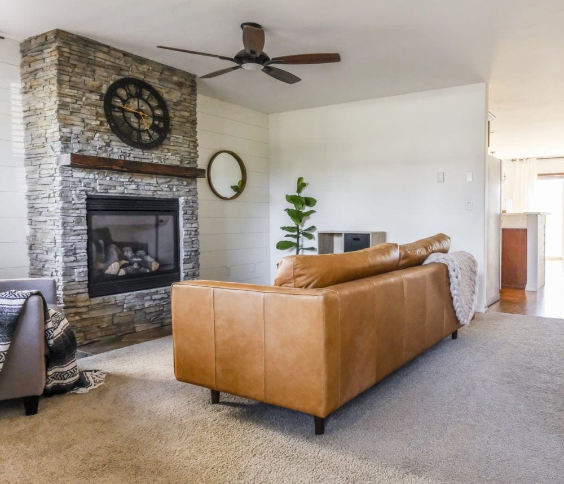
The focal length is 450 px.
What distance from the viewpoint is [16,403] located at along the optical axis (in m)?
2.41

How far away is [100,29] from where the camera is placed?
3.43 m

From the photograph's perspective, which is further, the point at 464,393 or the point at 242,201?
the point at 242,201

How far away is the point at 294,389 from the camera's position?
198 cm

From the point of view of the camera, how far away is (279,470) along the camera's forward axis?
1.74m

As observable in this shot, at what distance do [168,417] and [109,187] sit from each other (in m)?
2.22

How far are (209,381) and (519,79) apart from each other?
169 inches

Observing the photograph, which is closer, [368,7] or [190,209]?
[368,7]

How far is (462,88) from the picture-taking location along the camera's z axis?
4785 millimetres

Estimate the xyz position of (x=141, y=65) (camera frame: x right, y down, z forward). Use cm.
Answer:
(-125, -159, 404)

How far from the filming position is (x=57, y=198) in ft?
11.3

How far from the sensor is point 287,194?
6129 millimetres

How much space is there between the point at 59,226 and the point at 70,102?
964mm

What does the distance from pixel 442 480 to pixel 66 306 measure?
296 centimetres

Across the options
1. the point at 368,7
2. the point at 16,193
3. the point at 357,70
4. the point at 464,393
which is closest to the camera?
the point at 464,393

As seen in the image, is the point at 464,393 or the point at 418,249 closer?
the point at 464,393

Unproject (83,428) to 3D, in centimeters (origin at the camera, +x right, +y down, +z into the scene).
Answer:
(-93, 88, 212)

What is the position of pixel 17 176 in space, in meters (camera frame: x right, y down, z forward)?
(-2.10, -0.53, 3.59)

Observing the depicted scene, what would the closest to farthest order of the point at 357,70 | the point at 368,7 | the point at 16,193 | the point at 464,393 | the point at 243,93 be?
the point at 464,393 → the point at 368,7 → the point at 16,193 → the point at 357,70 → the point at 243,93

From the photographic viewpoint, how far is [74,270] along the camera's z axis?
354 cm

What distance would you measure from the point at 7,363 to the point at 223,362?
1047 mm

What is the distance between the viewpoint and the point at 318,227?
19.5 ft

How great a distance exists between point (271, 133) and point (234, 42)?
2597 mm
